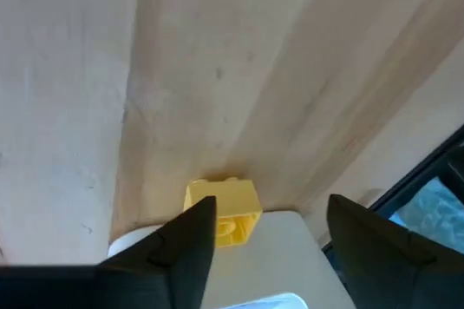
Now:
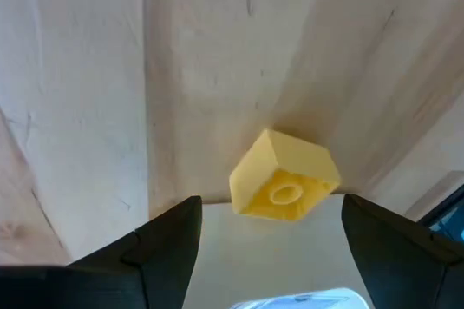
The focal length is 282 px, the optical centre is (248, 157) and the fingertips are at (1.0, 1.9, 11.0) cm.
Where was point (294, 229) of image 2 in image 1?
[238, 251]
